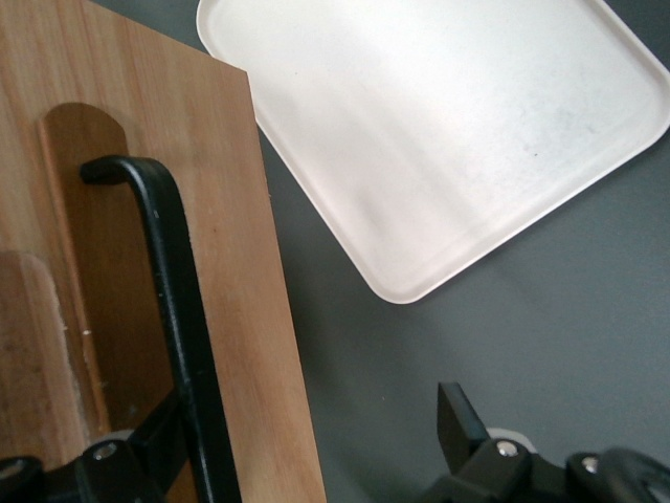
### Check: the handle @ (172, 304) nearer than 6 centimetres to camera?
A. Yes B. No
B

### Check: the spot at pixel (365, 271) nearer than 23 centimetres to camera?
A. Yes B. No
B

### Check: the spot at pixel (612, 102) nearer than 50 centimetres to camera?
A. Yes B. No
A

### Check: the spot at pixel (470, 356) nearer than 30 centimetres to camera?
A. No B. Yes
A

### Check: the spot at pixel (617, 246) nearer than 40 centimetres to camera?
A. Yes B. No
A

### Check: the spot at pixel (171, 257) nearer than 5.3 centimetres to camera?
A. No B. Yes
A

